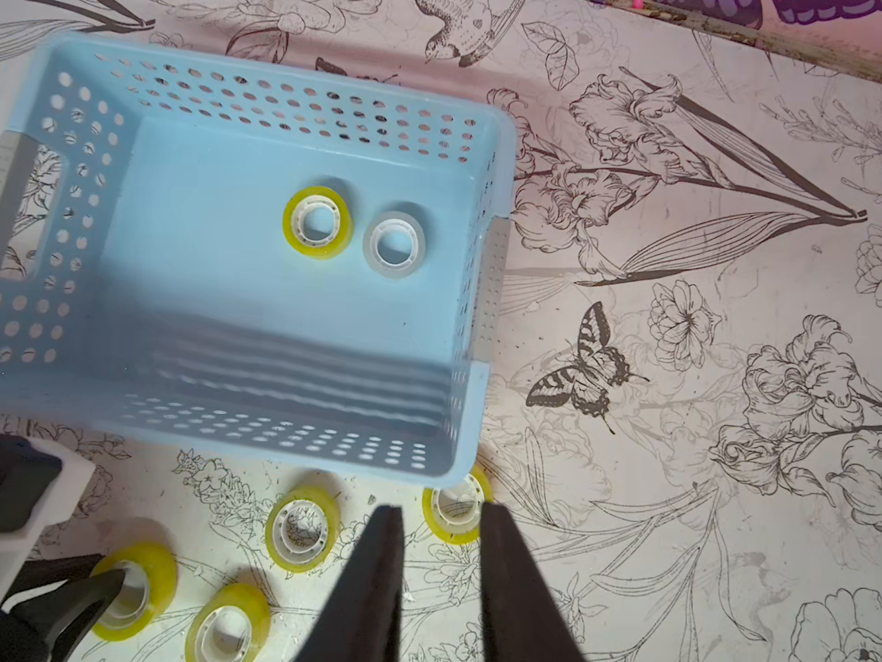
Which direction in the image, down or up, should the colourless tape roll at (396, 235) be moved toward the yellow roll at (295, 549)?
down
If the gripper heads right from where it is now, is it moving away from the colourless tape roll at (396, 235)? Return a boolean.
true
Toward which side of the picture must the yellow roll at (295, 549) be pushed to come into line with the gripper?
right
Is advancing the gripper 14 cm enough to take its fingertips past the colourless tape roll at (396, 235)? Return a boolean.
false
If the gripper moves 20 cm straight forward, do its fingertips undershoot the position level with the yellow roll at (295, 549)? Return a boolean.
false
